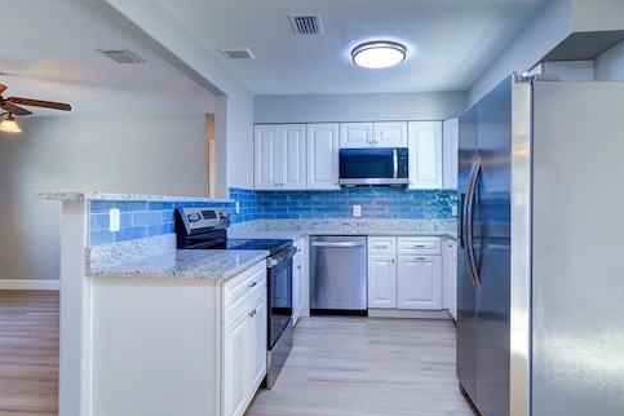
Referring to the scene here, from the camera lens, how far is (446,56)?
3.30 m

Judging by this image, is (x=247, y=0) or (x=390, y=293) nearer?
(x=247, y=0)

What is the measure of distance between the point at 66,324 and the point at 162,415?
586mm

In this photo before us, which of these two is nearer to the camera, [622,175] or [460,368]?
[622,175]

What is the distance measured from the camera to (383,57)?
314 centimetres

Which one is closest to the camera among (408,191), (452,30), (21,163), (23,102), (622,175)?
(622,175)

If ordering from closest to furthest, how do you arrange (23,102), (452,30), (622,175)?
1. (622,175)
2. (452,30)
3. (23,102)

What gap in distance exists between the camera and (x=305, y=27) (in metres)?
2.81

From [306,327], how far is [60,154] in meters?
4.44

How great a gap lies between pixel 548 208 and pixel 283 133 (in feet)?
11.0

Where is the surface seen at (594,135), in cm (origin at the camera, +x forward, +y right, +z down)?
(160, 121, -31)

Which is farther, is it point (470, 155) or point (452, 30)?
point (452, 30)

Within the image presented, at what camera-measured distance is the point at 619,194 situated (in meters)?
1.59

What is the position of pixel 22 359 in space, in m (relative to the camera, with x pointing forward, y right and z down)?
(3.08, -2.23, 1.18)

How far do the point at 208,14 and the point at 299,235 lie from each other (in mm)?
2094

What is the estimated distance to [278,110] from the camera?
15.1ft

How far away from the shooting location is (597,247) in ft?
5.27

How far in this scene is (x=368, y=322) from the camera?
3.95 m

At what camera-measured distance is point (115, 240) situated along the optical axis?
1.91 meters

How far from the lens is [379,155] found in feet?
13.9

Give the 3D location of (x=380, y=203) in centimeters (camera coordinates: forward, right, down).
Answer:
(467, 85, -5)

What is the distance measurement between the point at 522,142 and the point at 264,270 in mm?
1582

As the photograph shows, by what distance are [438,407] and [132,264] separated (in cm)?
189
